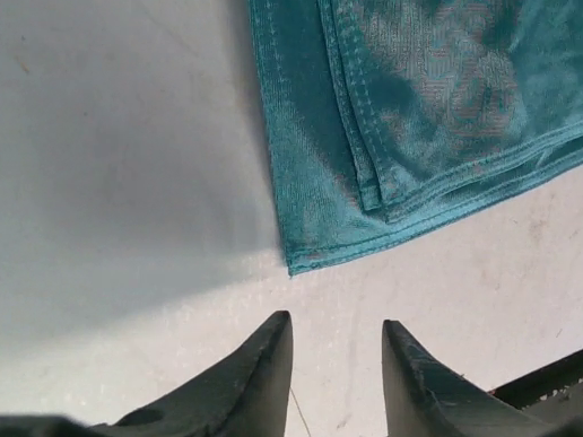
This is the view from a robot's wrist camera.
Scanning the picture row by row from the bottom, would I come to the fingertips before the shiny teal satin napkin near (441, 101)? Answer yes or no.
Yes.
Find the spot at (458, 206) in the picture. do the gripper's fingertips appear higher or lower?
Lower.
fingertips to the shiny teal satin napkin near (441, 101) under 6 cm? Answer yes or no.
No.
